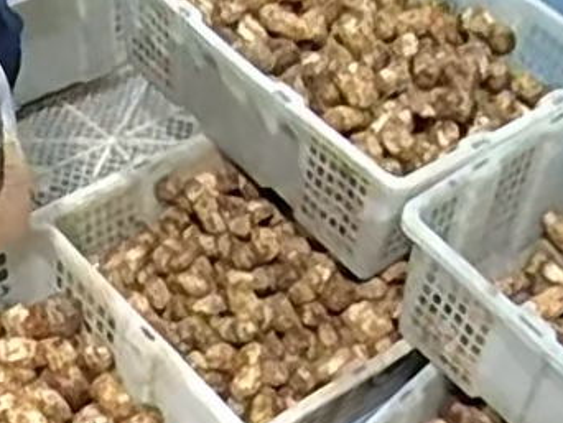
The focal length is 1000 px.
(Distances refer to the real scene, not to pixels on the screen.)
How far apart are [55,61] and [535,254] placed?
29.99 inches

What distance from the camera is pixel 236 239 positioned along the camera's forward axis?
1.127 meters

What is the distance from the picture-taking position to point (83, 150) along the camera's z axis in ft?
4.477

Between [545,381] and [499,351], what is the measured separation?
51 mm

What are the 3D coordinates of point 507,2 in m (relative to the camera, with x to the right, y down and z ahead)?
(0.257, -0.238, 1.192)

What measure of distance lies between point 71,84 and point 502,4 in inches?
25.57

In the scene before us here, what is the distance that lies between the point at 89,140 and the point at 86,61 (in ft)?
0.508

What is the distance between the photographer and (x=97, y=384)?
784mm

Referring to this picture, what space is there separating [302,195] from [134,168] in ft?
0.668

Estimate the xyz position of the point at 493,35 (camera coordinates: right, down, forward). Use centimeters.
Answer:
(23.4, -19.5, 115.6)

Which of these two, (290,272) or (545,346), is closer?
(545,346)

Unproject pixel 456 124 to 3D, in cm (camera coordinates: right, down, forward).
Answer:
(17.7, -8.8, 104.5)

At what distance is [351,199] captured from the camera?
1.013m

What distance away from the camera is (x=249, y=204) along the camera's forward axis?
3.875 feet

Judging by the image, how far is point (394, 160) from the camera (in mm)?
1022

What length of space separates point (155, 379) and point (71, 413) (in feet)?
0.235

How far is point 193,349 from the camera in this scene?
1.019m

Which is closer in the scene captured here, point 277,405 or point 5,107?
point 5,107

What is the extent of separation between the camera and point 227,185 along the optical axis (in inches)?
46.68

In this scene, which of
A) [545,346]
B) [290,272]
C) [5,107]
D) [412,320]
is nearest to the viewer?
[5,107]

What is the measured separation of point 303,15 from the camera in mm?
1137

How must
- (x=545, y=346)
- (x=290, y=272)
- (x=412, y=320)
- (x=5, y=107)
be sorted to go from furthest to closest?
(x=290, y=272), (x=412, y=320), (x=545, y=346), (x=5, y=107)
